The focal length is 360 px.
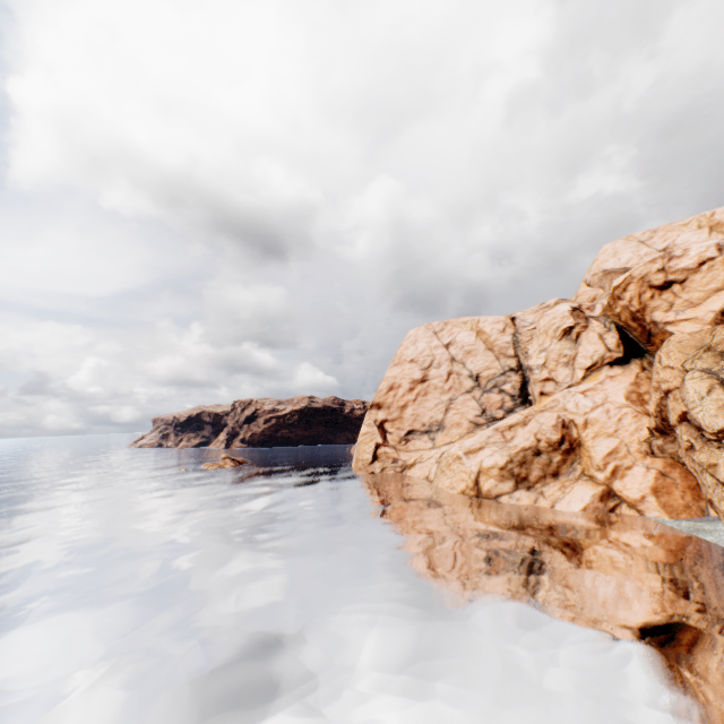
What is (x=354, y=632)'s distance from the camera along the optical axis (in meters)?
14.7

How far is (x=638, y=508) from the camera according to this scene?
95.1 feet

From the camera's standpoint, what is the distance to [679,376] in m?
28.1

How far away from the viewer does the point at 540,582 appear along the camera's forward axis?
18344 mm

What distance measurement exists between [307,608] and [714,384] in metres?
29.0

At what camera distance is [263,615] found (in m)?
16.2

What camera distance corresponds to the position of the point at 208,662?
1319 centimetres

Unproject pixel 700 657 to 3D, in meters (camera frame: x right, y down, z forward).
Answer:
(11.68, 10.20, 12.48)

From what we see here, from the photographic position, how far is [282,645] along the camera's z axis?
1399cm

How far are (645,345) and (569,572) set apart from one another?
112ft

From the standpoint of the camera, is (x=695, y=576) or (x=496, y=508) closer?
(x=695, y=576)

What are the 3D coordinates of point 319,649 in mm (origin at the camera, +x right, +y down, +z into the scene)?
(-1600, 10861, 13656)

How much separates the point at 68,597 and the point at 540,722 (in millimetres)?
21798

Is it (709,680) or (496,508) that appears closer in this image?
(709,680)

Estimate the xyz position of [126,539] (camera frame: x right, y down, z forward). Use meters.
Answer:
(-18.01, 13.52, 27.64)

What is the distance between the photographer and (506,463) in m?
36.7

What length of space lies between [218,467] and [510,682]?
63.7m

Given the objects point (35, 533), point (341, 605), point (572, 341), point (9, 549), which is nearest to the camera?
point (341, 605)

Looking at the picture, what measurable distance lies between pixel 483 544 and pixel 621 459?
1749cm

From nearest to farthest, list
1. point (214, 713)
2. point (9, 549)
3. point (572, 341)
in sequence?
point (214, 713) → point (9, 549) → point (572, 341)

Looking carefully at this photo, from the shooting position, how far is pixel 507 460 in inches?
1444

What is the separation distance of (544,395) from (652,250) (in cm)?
3776

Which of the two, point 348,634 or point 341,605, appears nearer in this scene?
point 348,634
